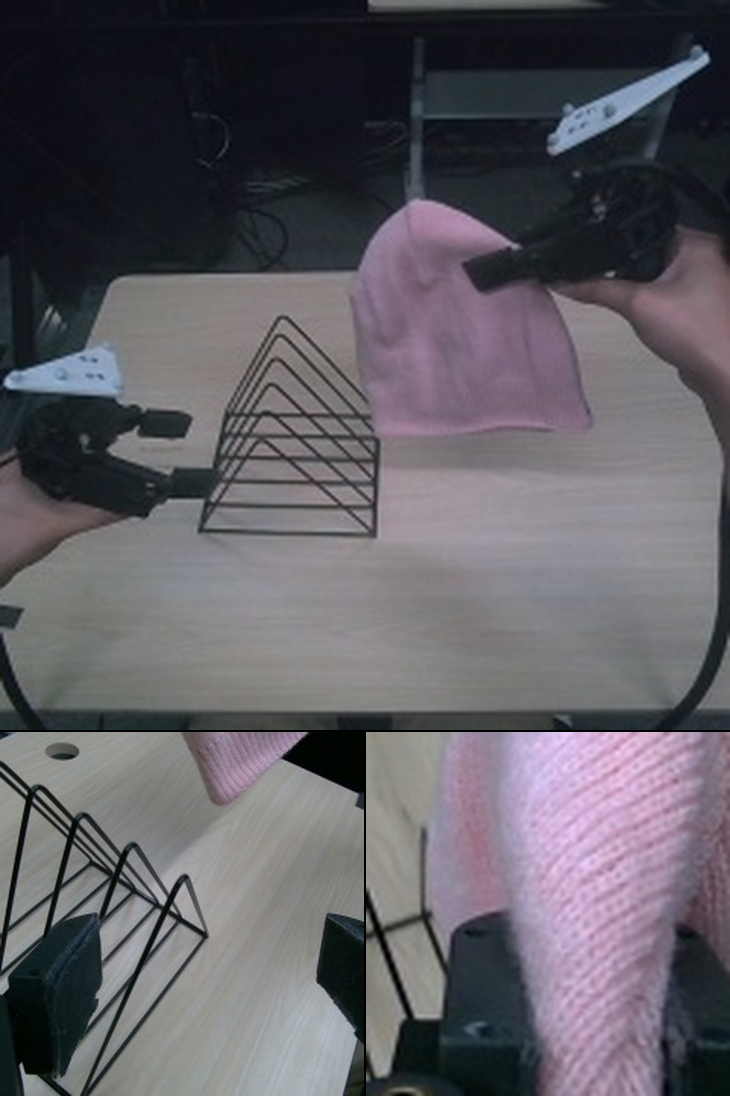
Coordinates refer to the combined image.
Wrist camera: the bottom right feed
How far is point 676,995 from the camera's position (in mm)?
86

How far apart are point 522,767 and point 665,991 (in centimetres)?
2.8

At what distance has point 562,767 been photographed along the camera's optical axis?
83mm

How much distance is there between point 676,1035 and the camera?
81mm

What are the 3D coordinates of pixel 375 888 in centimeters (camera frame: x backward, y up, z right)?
(-53.5, 1.7, -11.7)

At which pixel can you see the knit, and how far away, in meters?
[614,844], 0.081 meters

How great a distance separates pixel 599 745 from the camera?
0.267ft

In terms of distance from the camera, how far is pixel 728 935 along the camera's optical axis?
109 mm

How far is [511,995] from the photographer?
0.282 ft

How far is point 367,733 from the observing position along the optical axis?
0.624 meters

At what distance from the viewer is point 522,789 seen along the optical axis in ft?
0.284

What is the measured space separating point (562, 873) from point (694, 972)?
2.0cm

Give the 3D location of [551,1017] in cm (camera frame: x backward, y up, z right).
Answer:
(-8.2, -1.0, 0.0)

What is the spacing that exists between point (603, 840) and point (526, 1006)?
19 millimetres
